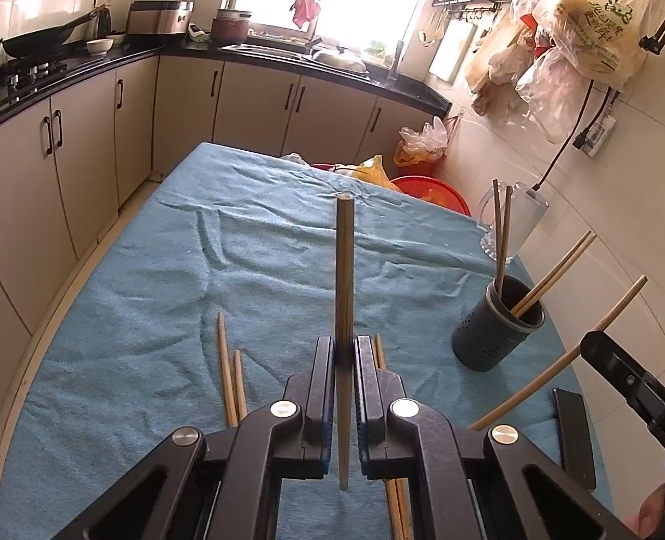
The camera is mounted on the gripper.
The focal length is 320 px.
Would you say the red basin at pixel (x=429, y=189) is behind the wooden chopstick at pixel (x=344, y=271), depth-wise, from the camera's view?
Yes

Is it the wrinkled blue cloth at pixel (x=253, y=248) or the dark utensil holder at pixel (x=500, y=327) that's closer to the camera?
Pretty sure it's the dark utensil holder.

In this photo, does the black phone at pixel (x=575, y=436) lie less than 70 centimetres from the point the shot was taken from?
Yes

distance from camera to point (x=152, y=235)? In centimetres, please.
It's roughly 35.7 centimetres from the lens.

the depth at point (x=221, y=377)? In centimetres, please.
26.5 centimetres.

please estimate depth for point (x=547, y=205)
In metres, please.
It's 0.503 metres away.

